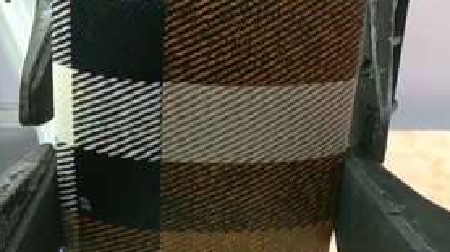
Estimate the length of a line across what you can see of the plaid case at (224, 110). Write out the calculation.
Real size ≈ 5.7 cm
Edges: (55, 93), (348, 124)
Size in the image = √((348 − 55)² + (124 − 93)²) = 295 px
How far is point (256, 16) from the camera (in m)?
0.111
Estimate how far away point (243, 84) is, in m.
0.114
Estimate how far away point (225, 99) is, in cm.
11.5
